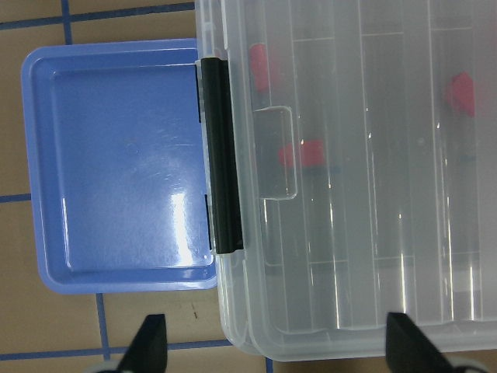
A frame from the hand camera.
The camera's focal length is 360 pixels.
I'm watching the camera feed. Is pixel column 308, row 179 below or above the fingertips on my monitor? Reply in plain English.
Pixel column 308, row 179 appears above the fingertips in the image.
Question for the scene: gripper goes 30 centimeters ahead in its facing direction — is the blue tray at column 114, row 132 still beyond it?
Yes
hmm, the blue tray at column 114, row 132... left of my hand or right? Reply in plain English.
Compared with the jaws, the blue tray at column 114, row 132 is off to the left.
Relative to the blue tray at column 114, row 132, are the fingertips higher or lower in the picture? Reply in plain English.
The fingertips are lower in the picture.
